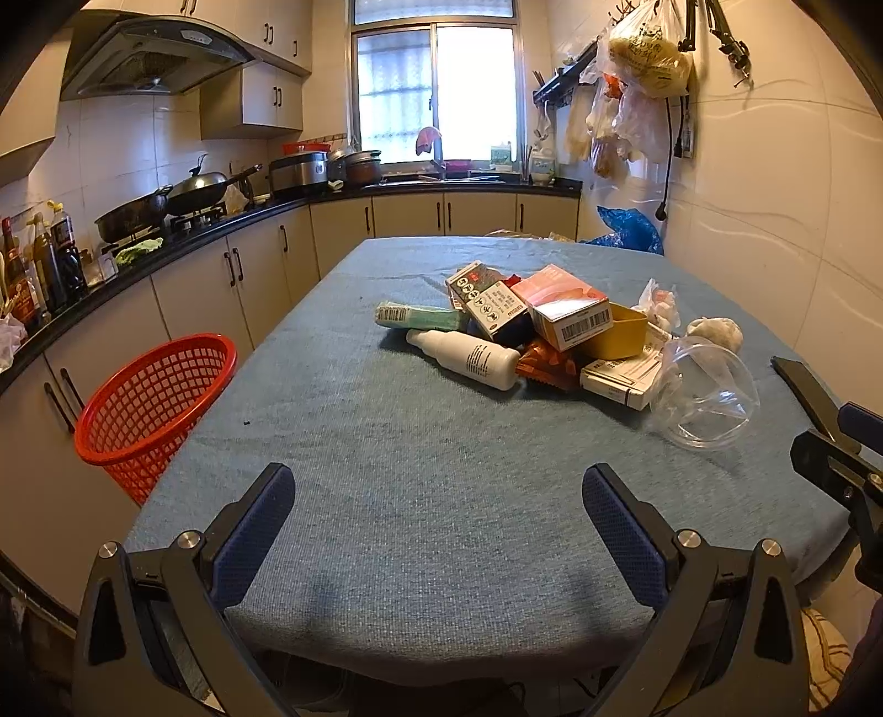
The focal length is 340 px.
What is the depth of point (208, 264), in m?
0.886
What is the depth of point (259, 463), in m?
0.180
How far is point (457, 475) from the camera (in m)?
0.178
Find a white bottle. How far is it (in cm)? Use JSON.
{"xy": [469, 359], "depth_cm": 23.9}
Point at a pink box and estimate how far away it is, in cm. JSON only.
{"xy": [563, 309], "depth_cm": 21.6}
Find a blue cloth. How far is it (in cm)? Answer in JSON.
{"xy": [420, 530], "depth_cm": 14.9}
